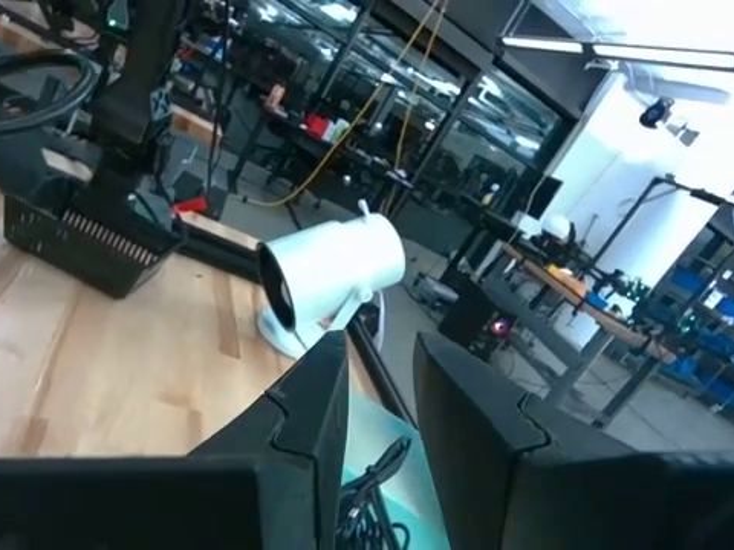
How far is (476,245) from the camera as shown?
3.986m

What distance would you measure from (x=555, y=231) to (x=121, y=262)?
135.34 inches

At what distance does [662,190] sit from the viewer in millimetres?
3787

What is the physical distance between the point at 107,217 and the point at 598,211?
451.6cm

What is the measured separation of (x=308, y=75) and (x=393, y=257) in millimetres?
3661

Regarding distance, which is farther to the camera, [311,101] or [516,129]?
[516,129]

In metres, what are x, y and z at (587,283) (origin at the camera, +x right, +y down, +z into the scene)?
(1.504, 0.057, 3.459)

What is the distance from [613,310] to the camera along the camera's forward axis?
10.132 ft

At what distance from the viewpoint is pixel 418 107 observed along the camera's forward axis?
417.9 cm

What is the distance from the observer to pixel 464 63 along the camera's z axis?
416.8 cm

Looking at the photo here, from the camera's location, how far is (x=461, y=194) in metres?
4.483

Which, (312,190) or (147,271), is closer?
(147,271)

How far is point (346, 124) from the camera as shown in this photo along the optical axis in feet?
13.210

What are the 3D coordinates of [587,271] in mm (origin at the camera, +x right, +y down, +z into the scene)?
(1507, -26, 3466)

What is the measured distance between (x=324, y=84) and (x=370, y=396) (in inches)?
147.38

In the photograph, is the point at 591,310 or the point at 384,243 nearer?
the point at 384,243

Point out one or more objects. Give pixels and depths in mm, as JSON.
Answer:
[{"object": "black slotted basket", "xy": [87, 236], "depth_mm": 463}, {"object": "white cylinder", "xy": [332, 266], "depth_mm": 544}]

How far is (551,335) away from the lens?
10.378 feet
